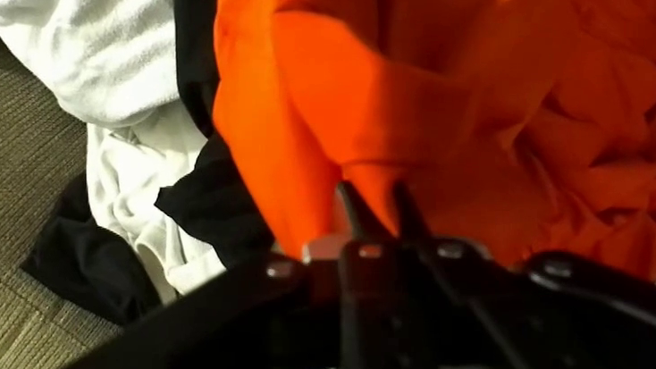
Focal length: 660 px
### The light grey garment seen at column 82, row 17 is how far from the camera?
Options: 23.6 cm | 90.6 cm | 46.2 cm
46.2 cm

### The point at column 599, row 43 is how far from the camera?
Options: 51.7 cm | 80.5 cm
51.7 cm

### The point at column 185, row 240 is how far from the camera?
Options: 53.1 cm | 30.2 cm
53.1 cm

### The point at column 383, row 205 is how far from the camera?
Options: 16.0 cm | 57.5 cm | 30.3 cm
16.0 cm

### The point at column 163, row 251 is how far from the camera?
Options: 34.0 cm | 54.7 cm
54.7 cm

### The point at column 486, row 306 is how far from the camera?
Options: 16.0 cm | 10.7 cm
10.7 cm

